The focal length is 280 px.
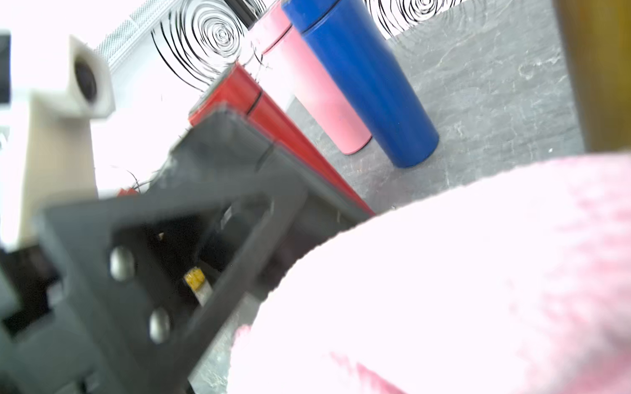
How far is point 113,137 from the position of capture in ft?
2.045

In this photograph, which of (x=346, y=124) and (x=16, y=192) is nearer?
(x=16, y=192)

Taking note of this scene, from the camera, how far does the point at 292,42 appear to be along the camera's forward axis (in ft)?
1.140

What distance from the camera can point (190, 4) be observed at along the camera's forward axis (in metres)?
0.715

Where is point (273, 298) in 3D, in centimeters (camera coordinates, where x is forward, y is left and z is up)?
(6.5, 1.0, -2.2)

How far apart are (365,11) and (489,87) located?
0.608ft

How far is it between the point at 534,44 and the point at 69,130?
1.456 ft

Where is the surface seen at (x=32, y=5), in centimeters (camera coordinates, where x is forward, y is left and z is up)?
(53.6, 55.3, 35.0)

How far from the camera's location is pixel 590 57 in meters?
0.144

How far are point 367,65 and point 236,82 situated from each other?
0.428ft

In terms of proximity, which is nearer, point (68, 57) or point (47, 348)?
point (47, 348)

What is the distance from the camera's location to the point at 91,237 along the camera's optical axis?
80 millimetres

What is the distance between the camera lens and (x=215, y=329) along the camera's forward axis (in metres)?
0.088

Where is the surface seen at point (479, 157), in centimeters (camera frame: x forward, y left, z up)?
(29.3, -16.9, 3.8)

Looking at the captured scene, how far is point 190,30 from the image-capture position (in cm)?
71.9

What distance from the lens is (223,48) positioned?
771 mm

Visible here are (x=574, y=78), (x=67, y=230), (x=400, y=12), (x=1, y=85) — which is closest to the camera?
(x=67, y=230)

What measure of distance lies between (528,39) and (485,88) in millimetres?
75

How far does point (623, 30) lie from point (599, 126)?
0.200 feet

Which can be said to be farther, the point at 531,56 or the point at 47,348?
the point at 531,56

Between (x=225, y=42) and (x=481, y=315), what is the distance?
883 mm

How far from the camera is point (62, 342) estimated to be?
0.078 m

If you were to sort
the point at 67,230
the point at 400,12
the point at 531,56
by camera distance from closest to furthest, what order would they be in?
the point at 67,230 < the point at 531,56 < the point at 400,12
